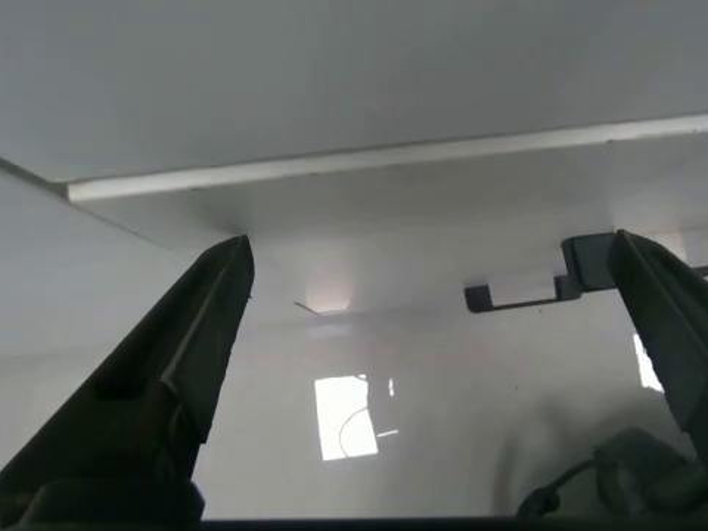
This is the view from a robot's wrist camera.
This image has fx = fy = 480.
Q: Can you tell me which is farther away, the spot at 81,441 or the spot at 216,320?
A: the spot at 216,320
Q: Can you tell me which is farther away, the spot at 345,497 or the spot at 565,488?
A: the spot at 345,497
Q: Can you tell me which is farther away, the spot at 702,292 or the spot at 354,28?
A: the spot at 702,292
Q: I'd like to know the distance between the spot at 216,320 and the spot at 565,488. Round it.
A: approximately 46 cm
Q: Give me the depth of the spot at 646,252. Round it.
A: approximately 11 cm
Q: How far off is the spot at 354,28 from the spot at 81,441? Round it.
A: approximately 7 cm
